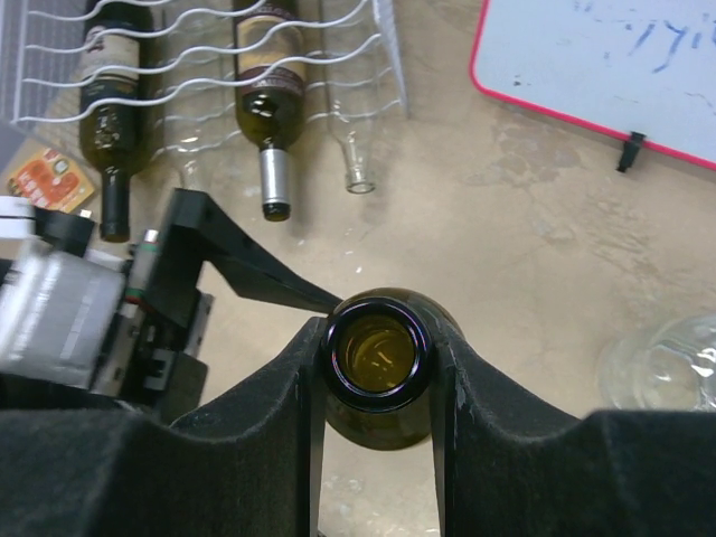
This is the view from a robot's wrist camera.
please estimate depth for the surface at (130, 301)
Answer in inches.
It's roughly 8.9 in from the lens.

please estimate depth for the surface at (468, 332)
Answer in inches.
It's roughly 18.2 in from the lens.

please estimate depth for the surface at (418, 402)
Answer in inches.
It's roughly 4.6 in from the lens.

